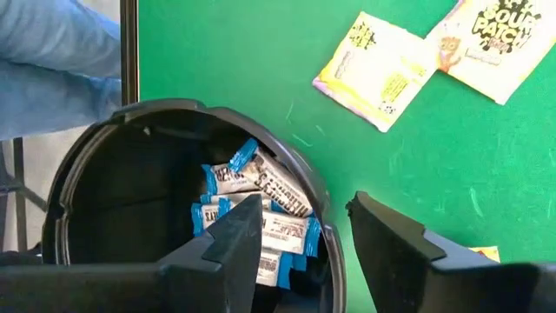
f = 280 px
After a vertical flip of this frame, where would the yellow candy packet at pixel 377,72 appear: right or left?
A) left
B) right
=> B
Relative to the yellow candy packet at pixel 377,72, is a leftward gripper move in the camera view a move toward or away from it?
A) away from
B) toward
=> A
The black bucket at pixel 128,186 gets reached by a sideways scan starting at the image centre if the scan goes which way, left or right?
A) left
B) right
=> A
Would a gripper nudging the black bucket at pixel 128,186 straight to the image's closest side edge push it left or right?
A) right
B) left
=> B
